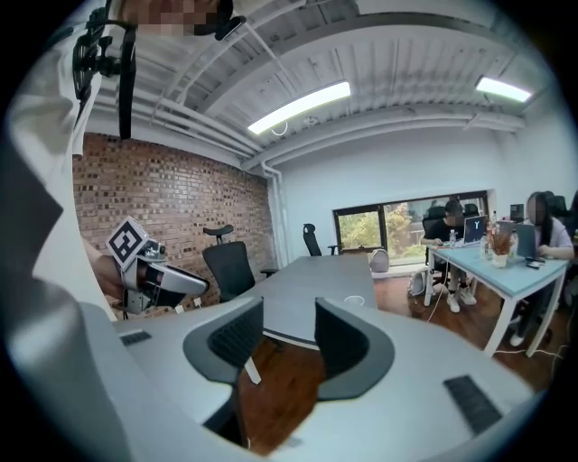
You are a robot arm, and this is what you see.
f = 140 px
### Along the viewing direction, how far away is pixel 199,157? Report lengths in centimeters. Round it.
163 centimeters.

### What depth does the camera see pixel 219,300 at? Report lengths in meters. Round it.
1.68 meters.

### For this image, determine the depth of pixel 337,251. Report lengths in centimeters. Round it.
260 centimeters.

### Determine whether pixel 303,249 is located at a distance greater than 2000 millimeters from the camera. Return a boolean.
True

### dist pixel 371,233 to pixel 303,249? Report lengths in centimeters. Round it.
138 centimeters.

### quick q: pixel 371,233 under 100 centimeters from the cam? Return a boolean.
False

